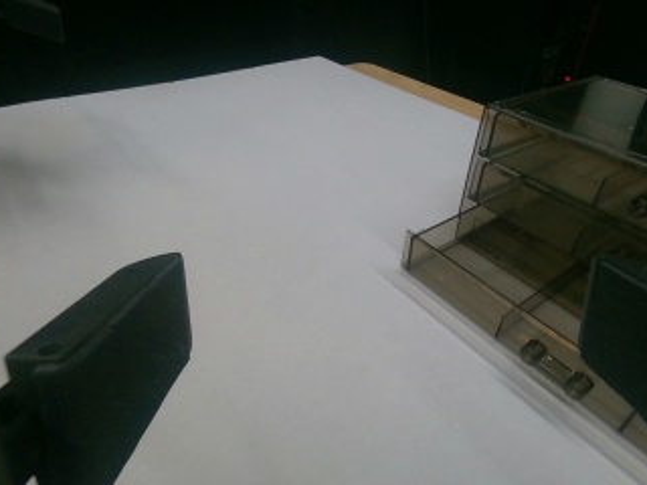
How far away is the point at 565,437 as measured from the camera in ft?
0.656

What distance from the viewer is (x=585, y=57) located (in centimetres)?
129.0

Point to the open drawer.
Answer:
(516, 294)

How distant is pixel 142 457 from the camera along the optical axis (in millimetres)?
194

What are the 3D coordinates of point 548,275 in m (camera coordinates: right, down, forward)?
(0.144, 0.021, 0.274)

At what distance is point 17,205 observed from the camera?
353mm

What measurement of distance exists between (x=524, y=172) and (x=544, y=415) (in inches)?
5.34

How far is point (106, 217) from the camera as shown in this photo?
1.127 ft

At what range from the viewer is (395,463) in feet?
0.627

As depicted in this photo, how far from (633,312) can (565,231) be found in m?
0.193

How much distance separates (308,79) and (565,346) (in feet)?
1.726

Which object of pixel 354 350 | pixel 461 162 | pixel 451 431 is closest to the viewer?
pixel 451 431

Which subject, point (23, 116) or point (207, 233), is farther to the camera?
point (23, 116)

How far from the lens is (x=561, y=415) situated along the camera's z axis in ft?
0.684

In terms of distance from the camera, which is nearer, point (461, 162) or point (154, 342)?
point (154, 342)

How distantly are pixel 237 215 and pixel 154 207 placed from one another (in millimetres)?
68

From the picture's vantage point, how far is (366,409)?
212 mm

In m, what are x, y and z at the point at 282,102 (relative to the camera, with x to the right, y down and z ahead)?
(-0.052, -0.177, 0.555)
